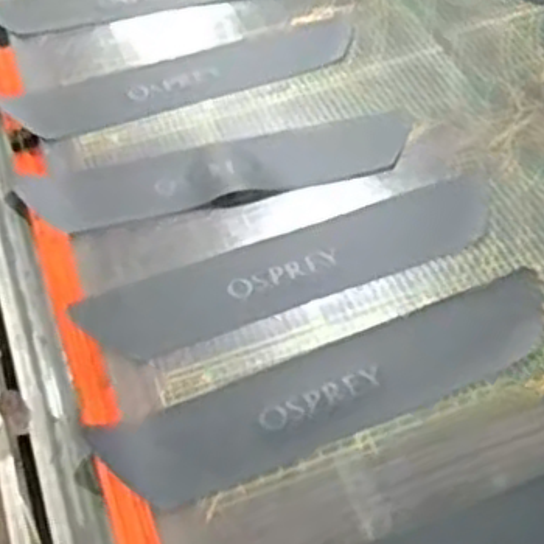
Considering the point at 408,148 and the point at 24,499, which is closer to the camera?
the point at 24,499

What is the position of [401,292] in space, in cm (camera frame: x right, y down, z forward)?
(13.6, 2.2, 104.7)

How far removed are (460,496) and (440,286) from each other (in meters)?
0.239

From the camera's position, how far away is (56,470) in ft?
3.019

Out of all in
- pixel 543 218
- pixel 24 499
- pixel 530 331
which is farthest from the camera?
pixel 543 218

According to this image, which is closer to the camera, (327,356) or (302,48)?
(327,356)

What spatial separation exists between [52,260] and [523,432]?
20.73 inches

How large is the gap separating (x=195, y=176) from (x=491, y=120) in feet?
1.213

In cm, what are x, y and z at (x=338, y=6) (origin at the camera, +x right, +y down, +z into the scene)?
(9.3, -37.4, 139.4)

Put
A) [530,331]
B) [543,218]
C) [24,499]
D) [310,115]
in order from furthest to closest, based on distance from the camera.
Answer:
[310,115] → [543,218] → [530,331] → [24,499]

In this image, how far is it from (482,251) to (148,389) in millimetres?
383

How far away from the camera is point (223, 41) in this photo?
138.7 cm

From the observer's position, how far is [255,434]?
0.947 meters

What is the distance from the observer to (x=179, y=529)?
89.2cm

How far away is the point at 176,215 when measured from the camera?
3.757 ft

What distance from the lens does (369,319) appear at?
3.378 feet

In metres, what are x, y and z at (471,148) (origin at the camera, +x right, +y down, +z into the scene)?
(0.239, -0.148, 1.185)

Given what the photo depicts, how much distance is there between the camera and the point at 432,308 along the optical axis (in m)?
1.029

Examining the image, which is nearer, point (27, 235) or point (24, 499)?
point (24, 499)

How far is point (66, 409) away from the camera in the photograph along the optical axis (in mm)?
966

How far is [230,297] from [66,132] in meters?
0.351

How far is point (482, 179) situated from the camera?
1.150m

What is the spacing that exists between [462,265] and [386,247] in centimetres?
8.6
